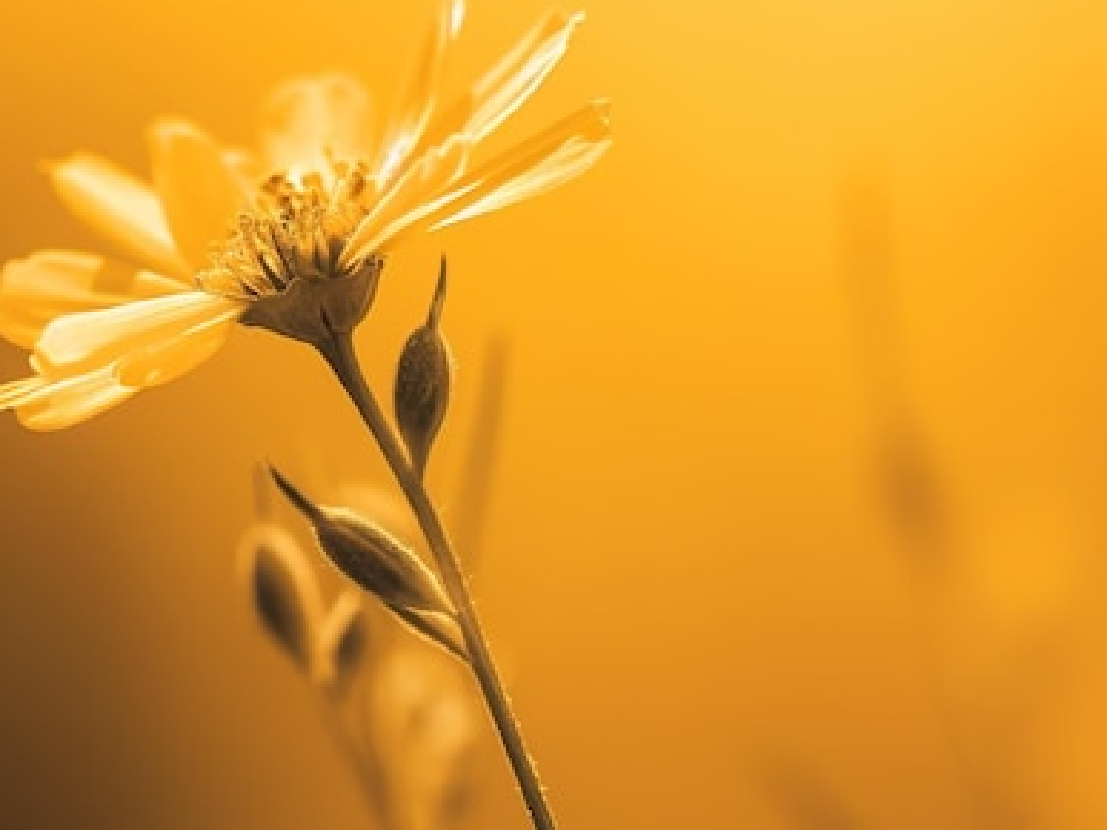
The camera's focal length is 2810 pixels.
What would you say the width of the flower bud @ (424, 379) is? 0.3 cm.
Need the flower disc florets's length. 1.2 cm.
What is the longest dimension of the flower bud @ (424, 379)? 1.2 cm.
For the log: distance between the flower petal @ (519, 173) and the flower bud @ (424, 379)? 1.3 cm.
